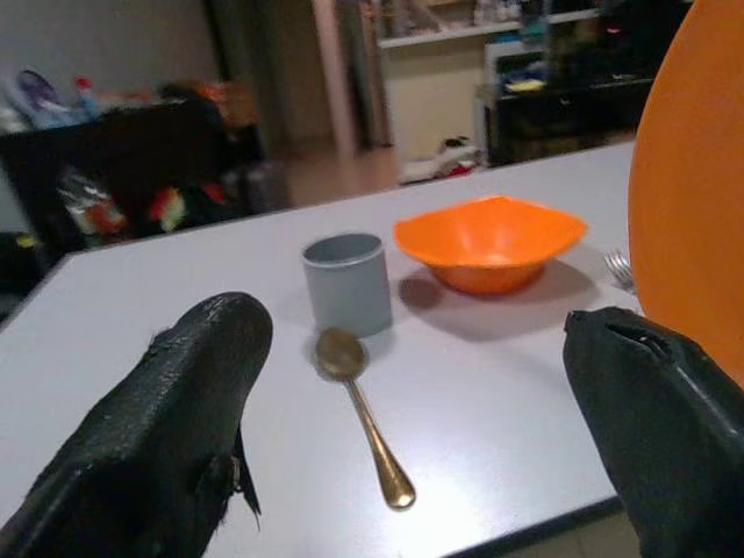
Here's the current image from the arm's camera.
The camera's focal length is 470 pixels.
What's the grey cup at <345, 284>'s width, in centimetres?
approx. 7.4 centimetres
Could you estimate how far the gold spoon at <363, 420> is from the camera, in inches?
approx. 13.6 inches
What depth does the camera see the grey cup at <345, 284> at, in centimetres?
approx. 41.8 centimetres
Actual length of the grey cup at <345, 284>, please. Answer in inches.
approx. 4.1 inches
